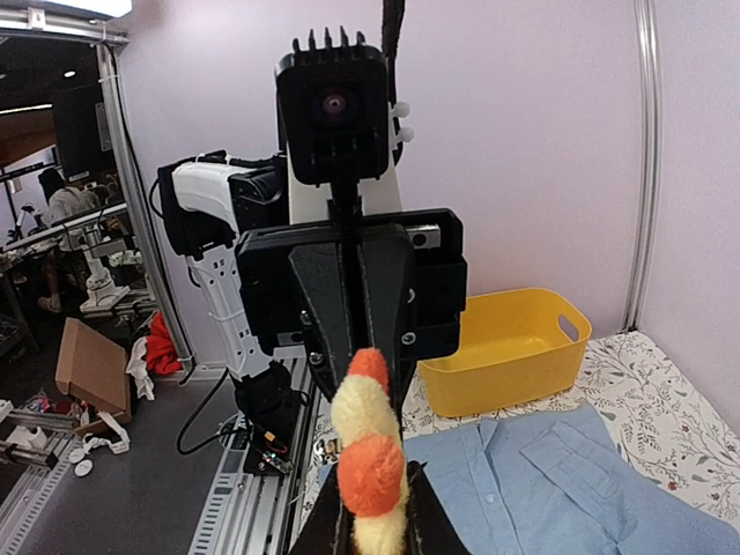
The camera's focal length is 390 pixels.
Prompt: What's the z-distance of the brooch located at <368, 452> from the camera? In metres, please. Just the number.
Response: 0.068

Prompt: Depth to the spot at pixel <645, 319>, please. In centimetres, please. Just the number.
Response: 73.6

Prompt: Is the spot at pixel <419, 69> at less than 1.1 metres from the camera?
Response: Yep

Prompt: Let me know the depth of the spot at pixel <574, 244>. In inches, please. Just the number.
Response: 28.6

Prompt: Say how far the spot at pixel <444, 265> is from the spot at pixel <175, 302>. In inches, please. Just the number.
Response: 29.9

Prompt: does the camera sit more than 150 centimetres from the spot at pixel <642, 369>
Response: Nope

